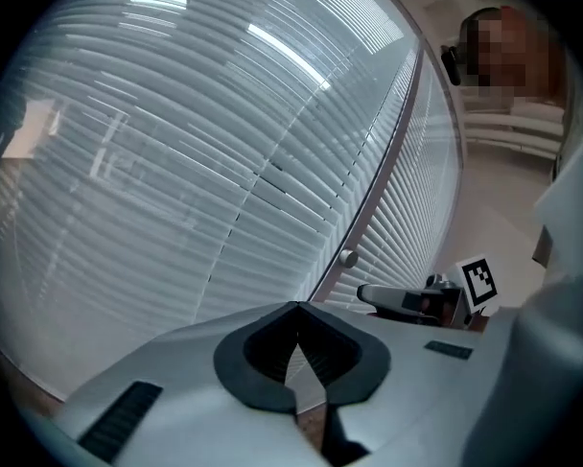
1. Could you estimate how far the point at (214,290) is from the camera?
Around 185mm.
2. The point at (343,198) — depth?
Roughly 238mm from the viewpoint.
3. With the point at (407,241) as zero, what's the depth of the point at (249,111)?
Something like -284mm.
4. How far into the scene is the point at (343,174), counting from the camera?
Depth: 223mm.
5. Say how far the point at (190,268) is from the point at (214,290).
Somewhere around 47mm.
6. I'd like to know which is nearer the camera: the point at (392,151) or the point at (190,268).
The closer one is the point at (190,268).
